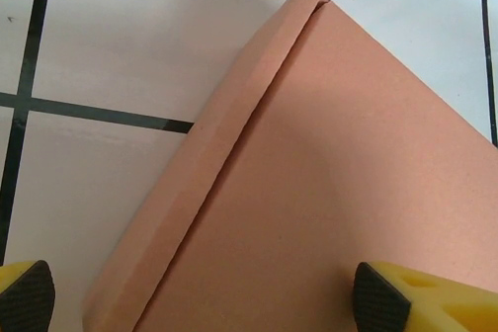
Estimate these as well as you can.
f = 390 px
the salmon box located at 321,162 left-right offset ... 3 cm right
